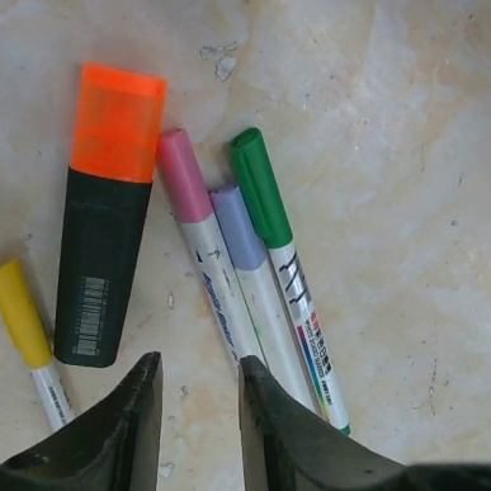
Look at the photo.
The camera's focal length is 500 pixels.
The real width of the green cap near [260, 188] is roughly 1.2 cm.
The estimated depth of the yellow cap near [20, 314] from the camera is 17.9 cm.
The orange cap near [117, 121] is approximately 2.7 cm in width.
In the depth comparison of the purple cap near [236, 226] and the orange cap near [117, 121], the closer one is the orange cap.
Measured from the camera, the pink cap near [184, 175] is 16.7 cm away.
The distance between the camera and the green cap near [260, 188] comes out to 17.0 cm.
